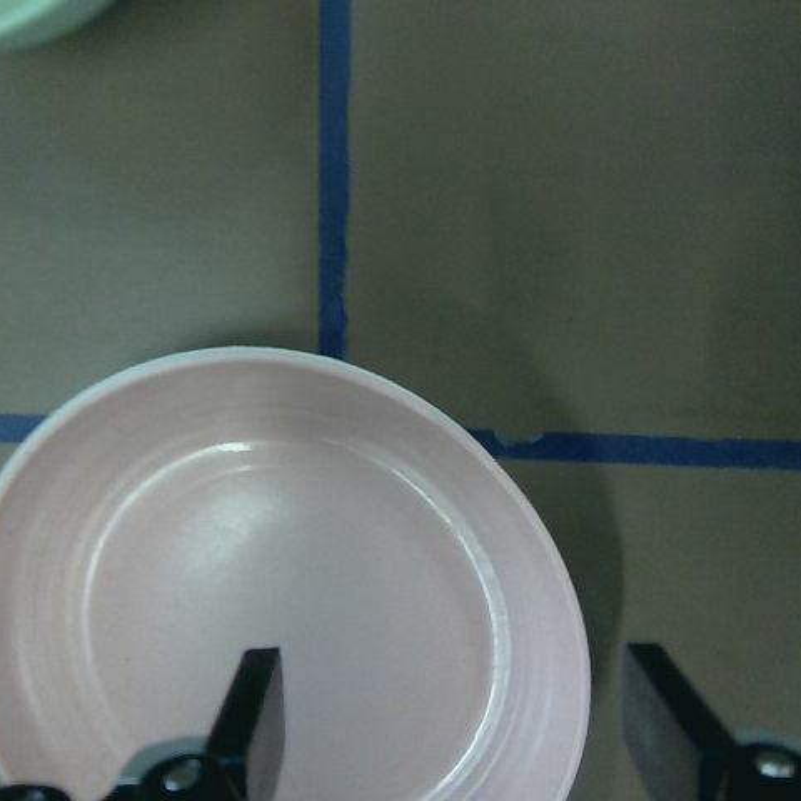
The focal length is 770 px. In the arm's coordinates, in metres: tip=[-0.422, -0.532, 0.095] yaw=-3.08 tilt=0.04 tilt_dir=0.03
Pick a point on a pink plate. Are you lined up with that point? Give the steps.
Pink plate: pixel (224, 501)
Where the gripper would land: (441, 542)
Gap right in the picture: about -0.073 m
Gap up in the picture: about 0.015 m
Picture right, in the arm's axes = (cos(yaw), sin(yaw)) = (cos(-3.08), sin(-3.08)) = (-0.998, -0.062)
Picture up, in the arm's axes = (-sin(yaw), cos(yaw)) = (0.062, -0.998)
Move = gap right * picture right + gap up * picture up = -0.073 * (-0.998, -0.062) + 0.015 * (0.062, -0.998) = (0.074, -0.010) m
Goal = tip + move = (-0.422, -0.532) + (0.074, -0.010) = (-0.348, -0.542) m
Length of the move = sqrt(0.074^2 + (-0.010)^2) = 0.075 m
Lined up (within 0.02 m)? 0.075 >= 0.02, so no
